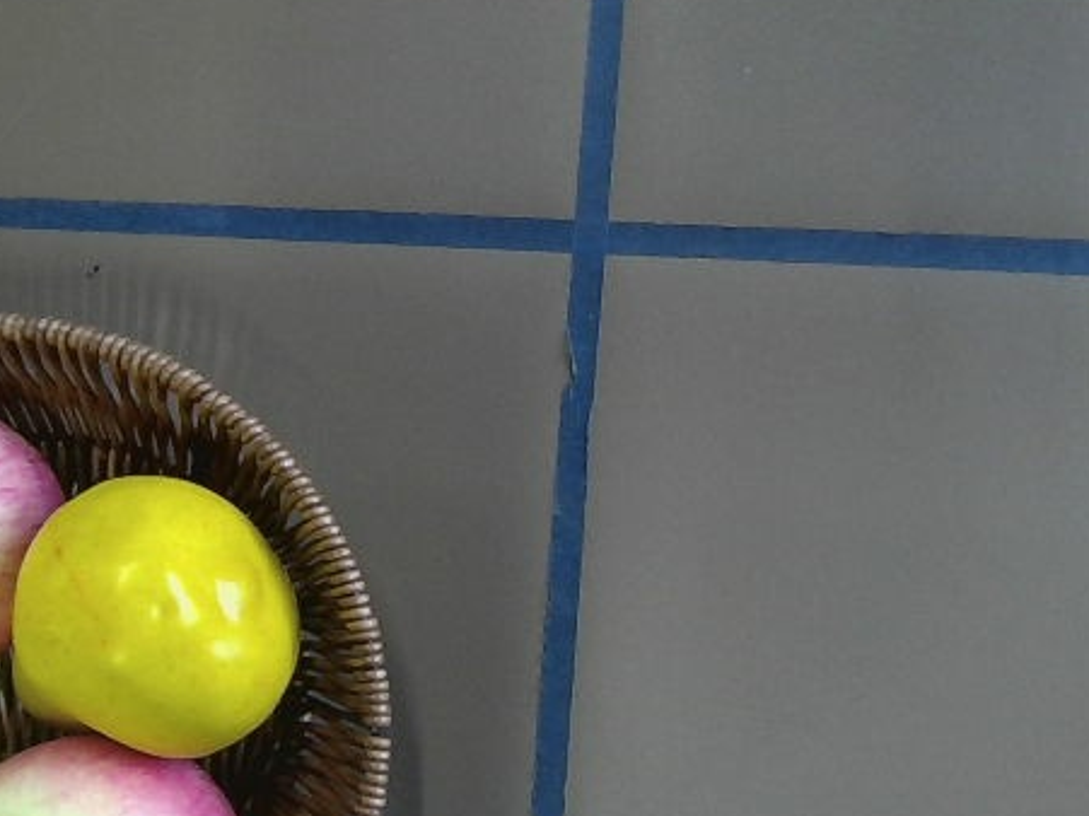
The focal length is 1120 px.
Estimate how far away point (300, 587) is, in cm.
32.7
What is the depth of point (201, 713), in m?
0.285
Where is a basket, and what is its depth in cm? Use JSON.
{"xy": [109, 406], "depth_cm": 33.4}
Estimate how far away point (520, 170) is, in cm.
34.2
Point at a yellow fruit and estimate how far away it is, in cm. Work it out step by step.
Pixel: (158, 612)
Opposite edges: (23, 570), (296, 659)
Apparent size = sqrt((296 - 23)^2 + (659 - 570)^2) = 287 px
Real size ≈ 7.2 cm
Distance from the camera = focal length * real size / apparent size = 1120 * 7.2 / 287 = 28.1 cm
